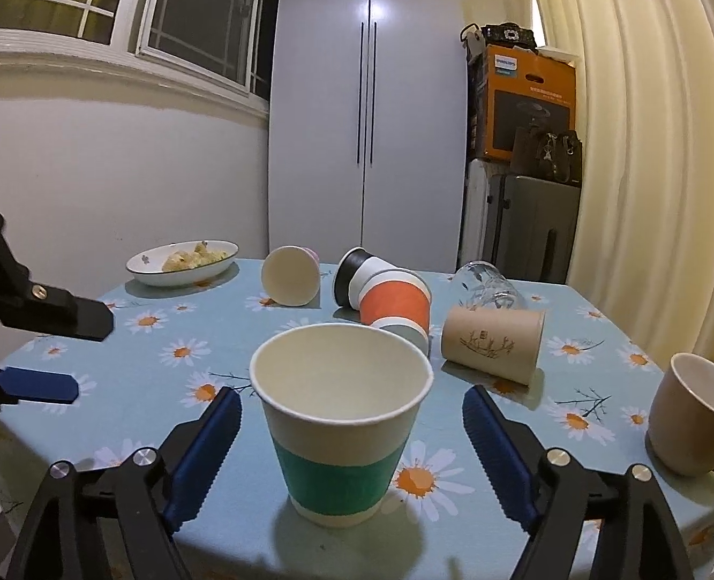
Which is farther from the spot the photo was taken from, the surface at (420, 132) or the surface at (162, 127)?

surface at (420, 132)

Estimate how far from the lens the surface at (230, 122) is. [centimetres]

120

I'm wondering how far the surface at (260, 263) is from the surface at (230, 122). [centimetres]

98

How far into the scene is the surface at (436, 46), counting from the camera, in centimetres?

129

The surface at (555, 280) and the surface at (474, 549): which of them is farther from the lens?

surface at (555, 280)

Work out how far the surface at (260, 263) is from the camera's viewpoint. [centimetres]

58

